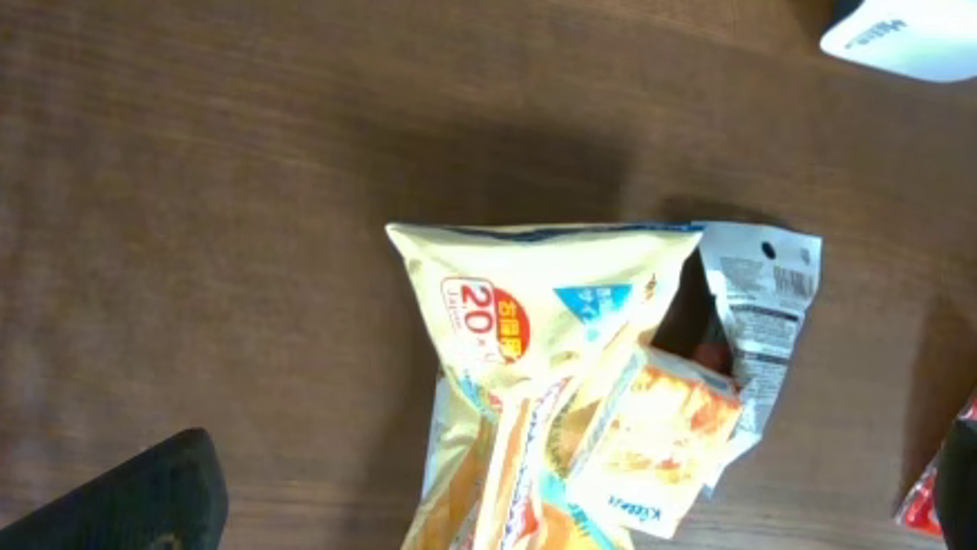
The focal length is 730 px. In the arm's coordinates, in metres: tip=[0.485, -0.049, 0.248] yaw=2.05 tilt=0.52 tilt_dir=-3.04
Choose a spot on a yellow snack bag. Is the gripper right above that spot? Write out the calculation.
Yellow snack bag: pixel (546, 298)
Spot straight below the gripper: (480, 308)
Error right in the picture ~ 0.026 m
Error up in the picture ~ 0.003 m
Picture right, in the arm's axes = (cos(yaw), sin(yaw)) = (cos(2.05), sin(2.05)) = (-0.461, 0.887)
Picture up, in the arm's axes = (-sin(yaw), cos(yaw)) = (-0.887, -0.461)
Move = error right * picture right + error up * picture up = 0.026 * (-0.461, 0.887) + 0.003 * (-0.887, -0.461) = (-0.015, 0.022) m
New position = tip + move = (0.485, -0.049) + (-0.015, 0.022) = (0.470, -0.027) m
Length of the move = sqrt((-0.015)**2 + 0.022**2) = 0.027 m
Lined up (within 0.02 m)? 0.027 >= 0.02, so no
